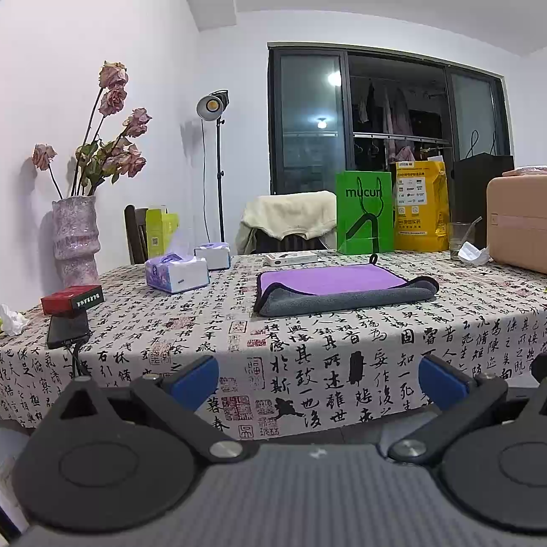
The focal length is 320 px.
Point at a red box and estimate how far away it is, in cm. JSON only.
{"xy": [81, 297], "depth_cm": 47.6}
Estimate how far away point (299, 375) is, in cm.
35.7
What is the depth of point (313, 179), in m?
2.491
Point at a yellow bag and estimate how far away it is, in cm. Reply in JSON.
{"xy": [420, 202], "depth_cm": 98.1}
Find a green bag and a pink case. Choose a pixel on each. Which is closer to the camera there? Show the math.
Green bag: at (364, 192), depth ≈ 96.9 cm
Pink case: at (542, 219), depth ≈ 57.3 cm
Compare the depths: 57.3 < 96.9
Closer: pink case
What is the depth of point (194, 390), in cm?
11.4
